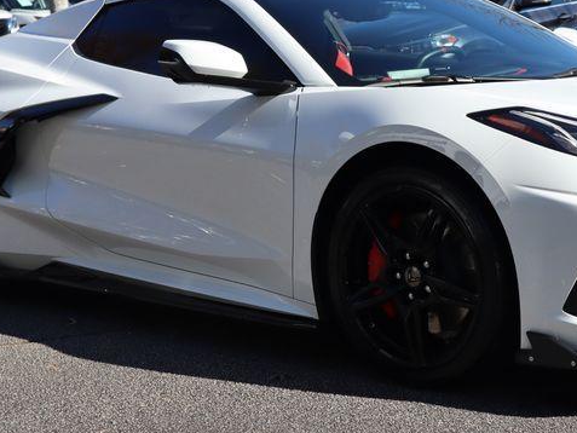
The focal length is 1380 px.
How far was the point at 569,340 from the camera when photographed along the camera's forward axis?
413cm

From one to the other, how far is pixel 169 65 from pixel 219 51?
0.21 m

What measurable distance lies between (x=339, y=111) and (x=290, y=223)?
1.40 feet

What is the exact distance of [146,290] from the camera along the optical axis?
17.5 feet

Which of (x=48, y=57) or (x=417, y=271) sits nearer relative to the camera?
(x=417, y=271)

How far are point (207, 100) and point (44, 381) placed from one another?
1177 millimetres

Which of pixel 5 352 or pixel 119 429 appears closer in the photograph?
pixel 119 429

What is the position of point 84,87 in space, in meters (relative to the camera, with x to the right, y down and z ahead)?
(-0.83, -0.52, 5.68)

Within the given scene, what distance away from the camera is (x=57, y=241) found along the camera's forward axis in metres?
5.73

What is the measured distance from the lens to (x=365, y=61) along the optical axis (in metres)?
5.01

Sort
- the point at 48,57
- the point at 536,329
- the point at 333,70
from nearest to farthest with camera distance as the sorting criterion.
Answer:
the point at 536,329, the point at 333,70, the point at 48,57

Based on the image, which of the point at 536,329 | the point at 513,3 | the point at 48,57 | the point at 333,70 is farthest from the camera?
the point at 513,3

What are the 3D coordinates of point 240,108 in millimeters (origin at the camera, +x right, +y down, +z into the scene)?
(-174, -391, 5018)

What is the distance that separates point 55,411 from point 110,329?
3.76 ft

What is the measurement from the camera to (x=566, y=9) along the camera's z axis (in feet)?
44.8

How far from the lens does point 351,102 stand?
15.4 feet

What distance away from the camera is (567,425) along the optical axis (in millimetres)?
4162

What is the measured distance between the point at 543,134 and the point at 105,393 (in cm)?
171

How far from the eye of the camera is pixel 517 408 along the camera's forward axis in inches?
171

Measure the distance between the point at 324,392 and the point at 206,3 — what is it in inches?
66.8

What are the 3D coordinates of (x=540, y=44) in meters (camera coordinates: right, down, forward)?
(1.00, -0.69, 5.48)

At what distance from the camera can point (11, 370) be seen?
5.07 metres

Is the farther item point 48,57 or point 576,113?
point 48,57
